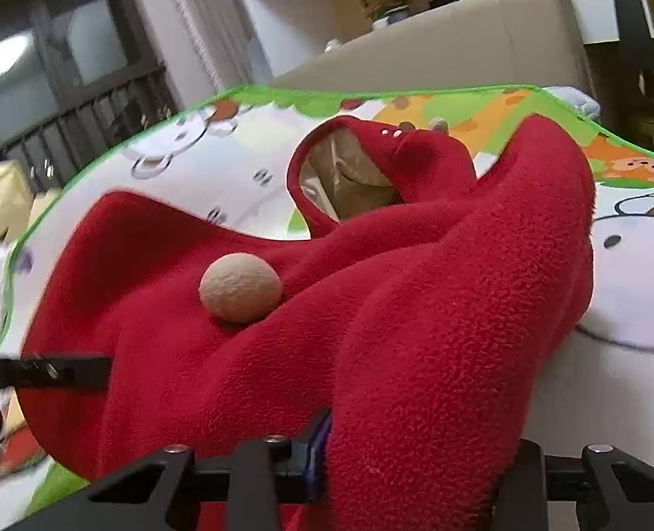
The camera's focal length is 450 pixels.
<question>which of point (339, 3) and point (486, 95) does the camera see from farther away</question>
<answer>point (339, 3)</answer>
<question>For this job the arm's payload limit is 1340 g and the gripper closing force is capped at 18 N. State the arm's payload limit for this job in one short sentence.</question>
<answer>The arm's payload limit is 1340 g.</answer>
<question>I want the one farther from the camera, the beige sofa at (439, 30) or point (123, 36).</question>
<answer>point (123, 36)</answer>
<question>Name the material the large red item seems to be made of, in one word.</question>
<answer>Fleece</answer>
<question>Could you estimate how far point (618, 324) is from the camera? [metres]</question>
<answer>0.22 m</answer>
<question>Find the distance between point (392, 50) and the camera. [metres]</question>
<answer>1.50 m</answer>
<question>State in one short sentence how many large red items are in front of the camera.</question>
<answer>There is one large red item.</answer>
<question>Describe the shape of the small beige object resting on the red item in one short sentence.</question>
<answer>It is round like a ball.</answer>
